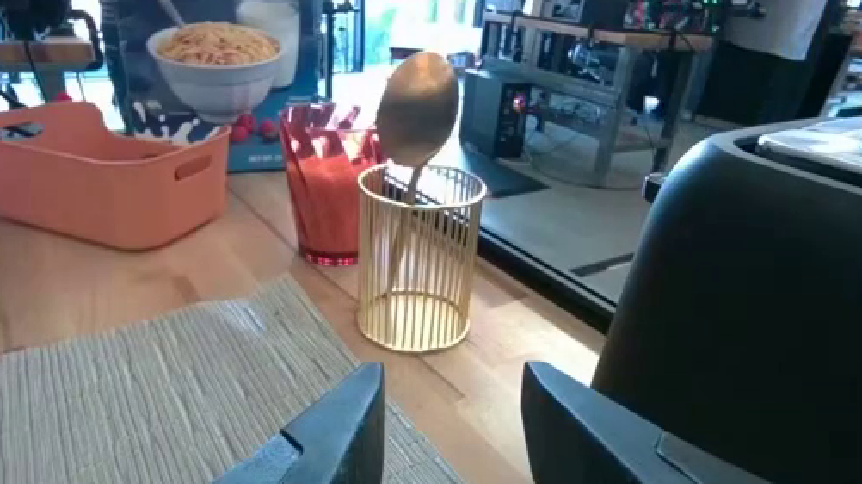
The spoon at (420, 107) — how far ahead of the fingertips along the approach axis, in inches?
8.4 in.
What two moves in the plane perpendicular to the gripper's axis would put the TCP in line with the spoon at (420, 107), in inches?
Left 0.3 in and up 1.8 in.
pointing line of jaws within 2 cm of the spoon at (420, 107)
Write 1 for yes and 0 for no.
0
